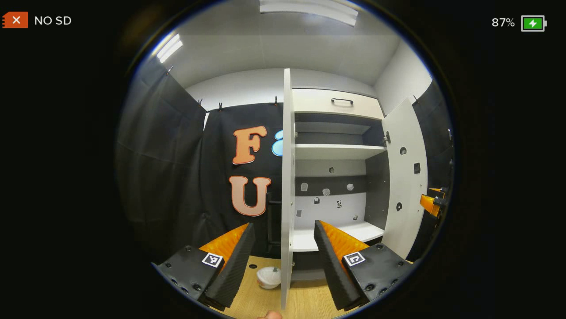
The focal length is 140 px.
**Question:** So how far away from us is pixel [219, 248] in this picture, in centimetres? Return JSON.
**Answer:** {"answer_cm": 8}

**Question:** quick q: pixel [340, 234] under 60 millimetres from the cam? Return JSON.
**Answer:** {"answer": false}

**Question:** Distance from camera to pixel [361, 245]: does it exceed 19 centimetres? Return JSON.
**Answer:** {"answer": false}

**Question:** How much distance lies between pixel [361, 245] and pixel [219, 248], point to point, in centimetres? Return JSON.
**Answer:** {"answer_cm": 11}

